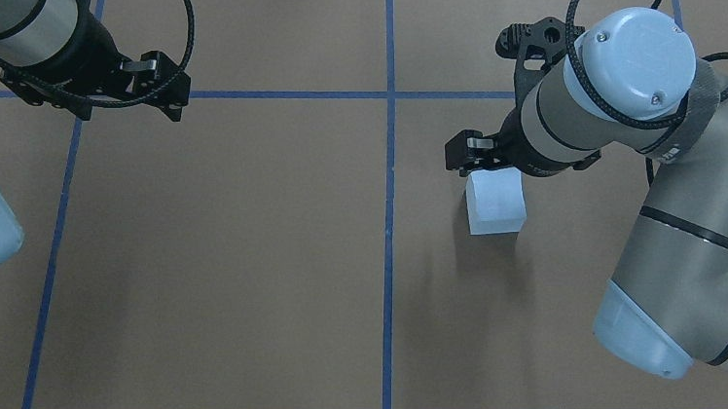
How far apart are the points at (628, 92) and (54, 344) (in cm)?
69.2
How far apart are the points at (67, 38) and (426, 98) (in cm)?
48.7
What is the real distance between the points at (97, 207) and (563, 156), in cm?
57.7
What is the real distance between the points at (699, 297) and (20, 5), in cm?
50.1
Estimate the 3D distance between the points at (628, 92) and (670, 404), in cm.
47.3
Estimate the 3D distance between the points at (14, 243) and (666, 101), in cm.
43.7
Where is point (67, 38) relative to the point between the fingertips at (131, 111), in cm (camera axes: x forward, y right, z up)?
-17.8, 2.5, 3.6
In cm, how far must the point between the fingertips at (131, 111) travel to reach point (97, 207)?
21.9
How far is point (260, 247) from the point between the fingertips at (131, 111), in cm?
23.2
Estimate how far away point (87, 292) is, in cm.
80.1
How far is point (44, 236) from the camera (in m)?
0.824
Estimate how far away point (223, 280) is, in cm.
80.9
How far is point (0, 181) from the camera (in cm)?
85.2
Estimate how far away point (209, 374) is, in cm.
77.1
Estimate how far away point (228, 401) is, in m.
0.761
